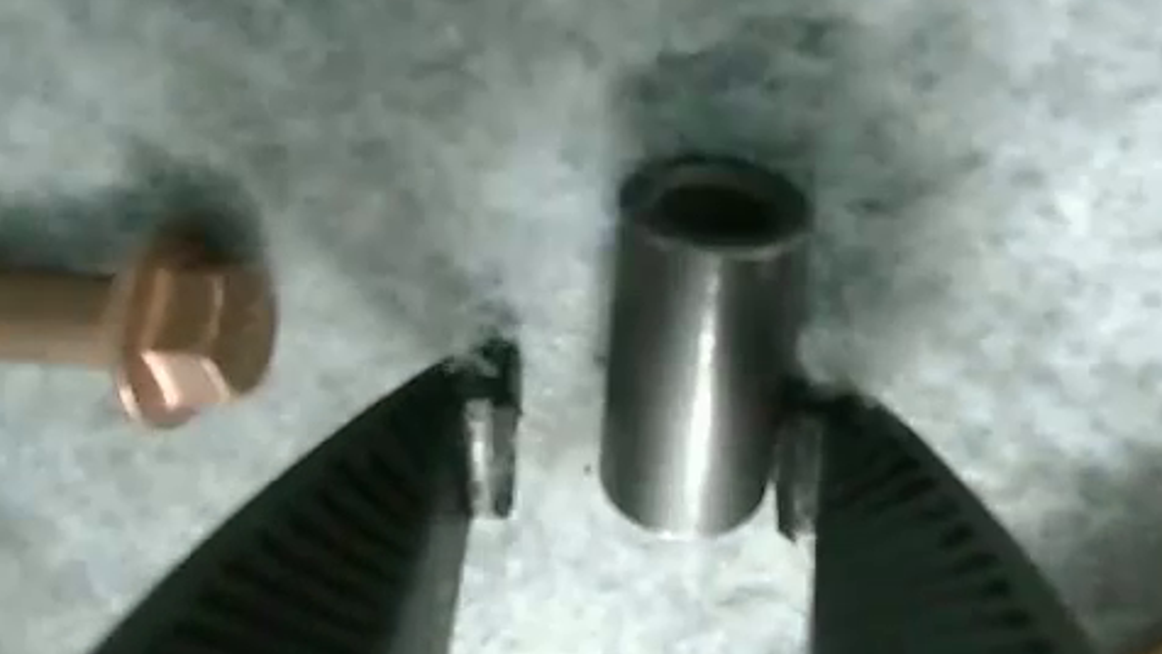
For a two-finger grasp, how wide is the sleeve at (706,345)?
1.8 centimeters.
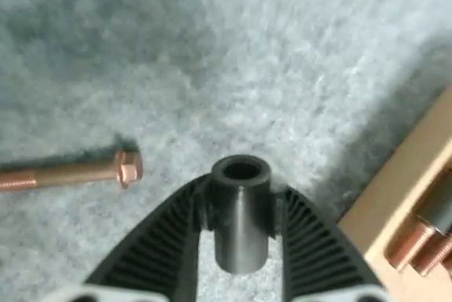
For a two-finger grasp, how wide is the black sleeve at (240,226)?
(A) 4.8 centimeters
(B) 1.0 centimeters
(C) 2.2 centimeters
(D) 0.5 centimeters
C
